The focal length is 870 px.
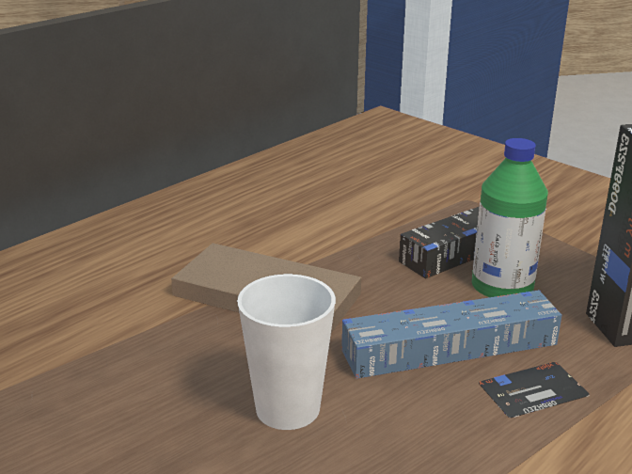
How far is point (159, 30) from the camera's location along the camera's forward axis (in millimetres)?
1135

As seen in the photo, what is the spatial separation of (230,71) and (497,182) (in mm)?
520

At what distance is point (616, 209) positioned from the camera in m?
0.81

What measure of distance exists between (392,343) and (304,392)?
111mm

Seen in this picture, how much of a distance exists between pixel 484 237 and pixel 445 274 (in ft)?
0.27

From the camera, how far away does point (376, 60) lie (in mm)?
2488

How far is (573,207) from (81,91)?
63.6 cm

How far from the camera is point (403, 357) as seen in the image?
2.615ft

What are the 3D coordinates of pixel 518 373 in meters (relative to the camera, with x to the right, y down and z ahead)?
(0.188, 0.127, 0.800)

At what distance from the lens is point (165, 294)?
36.25 inches

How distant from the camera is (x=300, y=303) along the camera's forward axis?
0.74 metres

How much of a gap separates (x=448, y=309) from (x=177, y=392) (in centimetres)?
26.4

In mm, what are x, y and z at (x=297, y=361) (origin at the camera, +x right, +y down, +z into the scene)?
(-14, 99, 692)

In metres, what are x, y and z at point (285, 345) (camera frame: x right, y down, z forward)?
(-0.024, 0.085, 0.681)

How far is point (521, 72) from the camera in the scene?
2819 millimetres

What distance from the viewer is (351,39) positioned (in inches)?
55.97

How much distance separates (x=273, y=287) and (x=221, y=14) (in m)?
0.59

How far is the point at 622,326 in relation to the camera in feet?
2.71
